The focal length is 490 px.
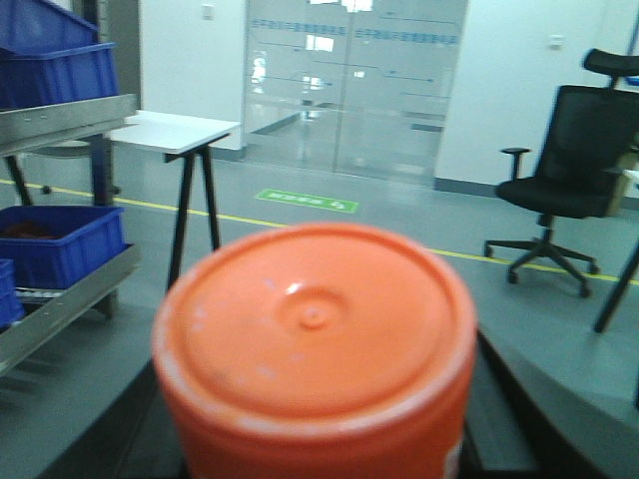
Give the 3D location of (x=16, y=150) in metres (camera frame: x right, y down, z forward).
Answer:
(-0.737, -0.174, 1.217)

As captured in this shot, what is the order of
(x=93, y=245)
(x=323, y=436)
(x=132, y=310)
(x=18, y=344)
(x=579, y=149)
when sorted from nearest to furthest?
(x=323, y=436) → (x=18, y=344) → (x=93, y=245) → (x=132, y=310) → (x=579, y=149)

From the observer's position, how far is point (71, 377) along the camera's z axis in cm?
168.2

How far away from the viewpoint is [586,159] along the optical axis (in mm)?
2698

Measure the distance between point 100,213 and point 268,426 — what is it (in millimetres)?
1884

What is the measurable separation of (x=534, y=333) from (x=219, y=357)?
2.355 m

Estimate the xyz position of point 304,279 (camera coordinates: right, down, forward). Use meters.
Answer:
(-0.003, 0.010, 0.085)

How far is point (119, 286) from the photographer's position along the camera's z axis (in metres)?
2.263

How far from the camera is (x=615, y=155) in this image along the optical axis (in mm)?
2604

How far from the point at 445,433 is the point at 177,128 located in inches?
89.19

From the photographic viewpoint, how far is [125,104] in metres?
1.673

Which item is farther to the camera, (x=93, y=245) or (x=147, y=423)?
(x=93, y=245)

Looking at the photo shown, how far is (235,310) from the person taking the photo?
0.081 m

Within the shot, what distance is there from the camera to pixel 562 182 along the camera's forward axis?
9.116ft

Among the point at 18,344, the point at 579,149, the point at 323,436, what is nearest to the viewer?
the point at 323,436

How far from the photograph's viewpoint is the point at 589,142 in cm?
269.5

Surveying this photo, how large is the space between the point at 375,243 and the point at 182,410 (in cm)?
4.2

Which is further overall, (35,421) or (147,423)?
(35,421)

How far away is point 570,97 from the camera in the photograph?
2795 mm

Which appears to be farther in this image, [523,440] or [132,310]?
[132,310]

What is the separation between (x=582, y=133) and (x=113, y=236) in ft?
7.952

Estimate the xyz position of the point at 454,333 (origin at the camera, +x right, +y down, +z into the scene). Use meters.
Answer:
(0.020, 0.017, 0.075)

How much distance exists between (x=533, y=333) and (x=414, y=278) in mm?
2335
